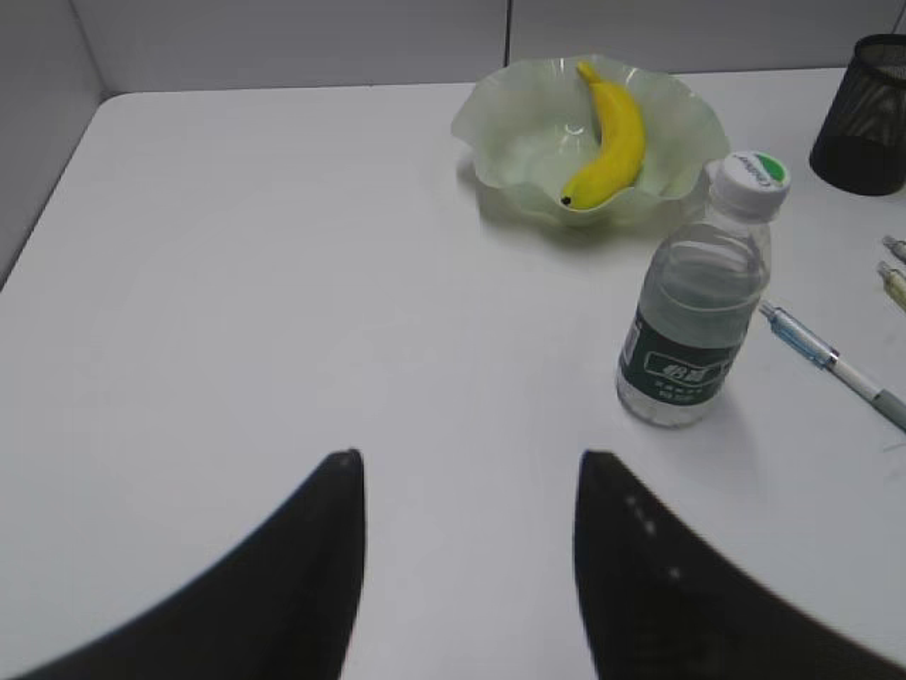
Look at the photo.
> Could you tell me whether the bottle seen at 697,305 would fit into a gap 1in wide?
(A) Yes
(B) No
B
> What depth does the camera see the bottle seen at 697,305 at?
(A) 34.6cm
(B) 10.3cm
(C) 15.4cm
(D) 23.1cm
A
